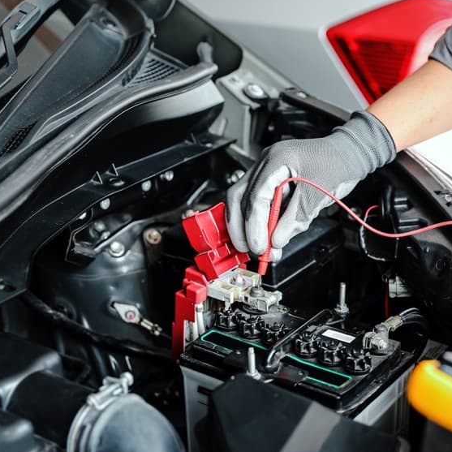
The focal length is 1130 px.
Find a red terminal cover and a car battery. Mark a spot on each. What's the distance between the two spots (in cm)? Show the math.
Red terminal cover: at (205, 268), depth ≈ 109.8 cm
Car battery: at (299, 366), depth ≈ 100.5 cm
Offset across the image ≈ 12.8 cm
Depth offset = 109.8 - 100.5 = 9.3 cm
Straight-line distance = √(offset across the image² + depth offset²) = √(12.8² + 9.3²) = 15.8 cm
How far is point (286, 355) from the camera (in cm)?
101.6
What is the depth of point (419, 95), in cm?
123.1
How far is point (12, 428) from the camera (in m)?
0.866
